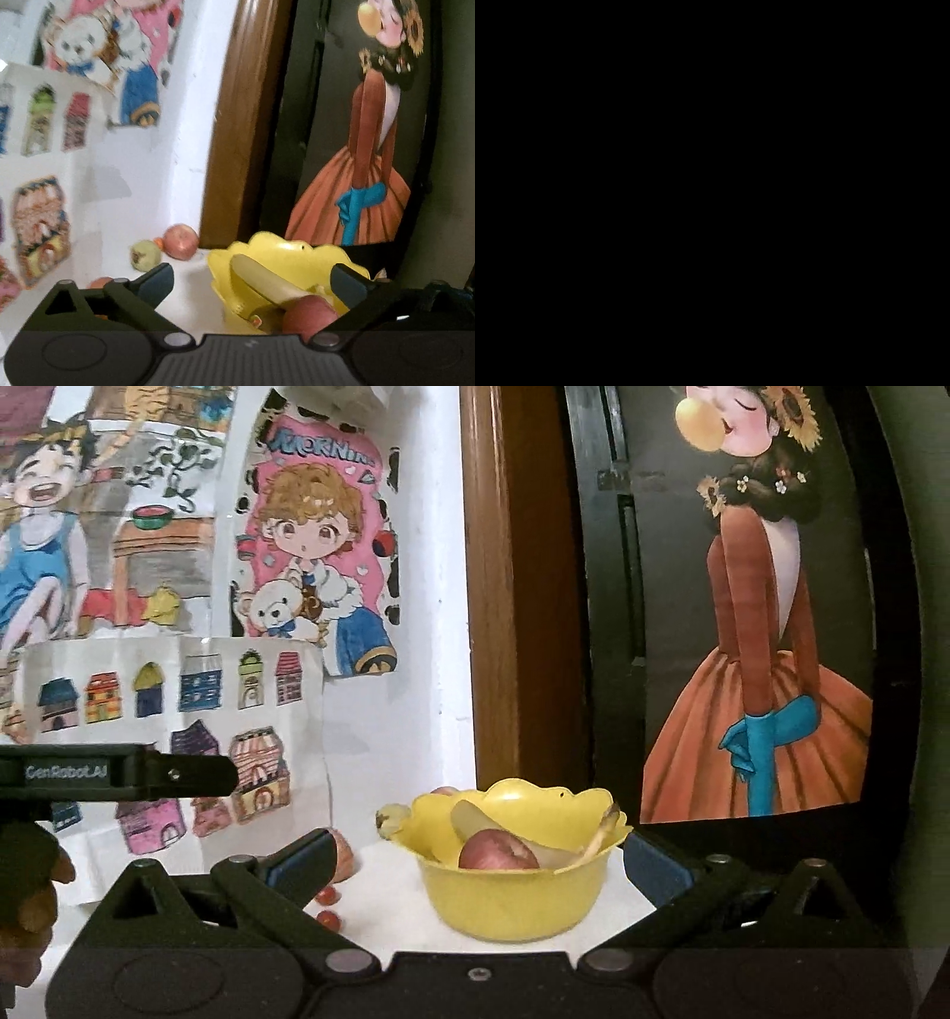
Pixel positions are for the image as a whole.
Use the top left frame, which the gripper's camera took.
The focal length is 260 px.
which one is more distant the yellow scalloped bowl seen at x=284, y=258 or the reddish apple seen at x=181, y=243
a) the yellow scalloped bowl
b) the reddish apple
b
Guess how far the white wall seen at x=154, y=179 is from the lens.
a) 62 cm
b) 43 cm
b
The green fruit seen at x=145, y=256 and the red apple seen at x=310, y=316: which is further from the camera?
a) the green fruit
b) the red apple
a
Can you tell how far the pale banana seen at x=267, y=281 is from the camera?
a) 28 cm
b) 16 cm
a
